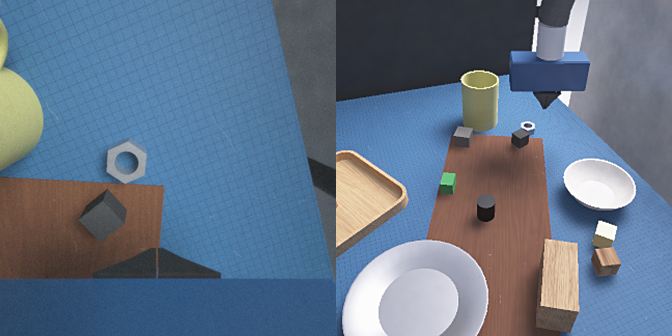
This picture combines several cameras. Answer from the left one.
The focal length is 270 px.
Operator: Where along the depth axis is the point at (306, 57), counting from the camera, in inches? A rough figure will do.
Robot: 20
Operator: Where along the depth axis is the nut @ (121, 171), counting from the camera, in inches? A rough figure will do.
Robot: 9
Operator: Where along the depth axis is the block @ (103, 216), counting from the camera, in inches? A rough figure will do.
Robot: 9
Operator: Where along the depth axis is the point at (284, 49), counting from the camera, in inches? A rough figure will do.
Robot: 22
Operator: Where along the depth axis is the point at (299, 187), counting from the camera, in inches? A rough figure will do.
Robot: 10
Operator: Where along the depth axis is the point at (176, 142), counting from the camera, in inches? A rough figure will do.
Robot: 9
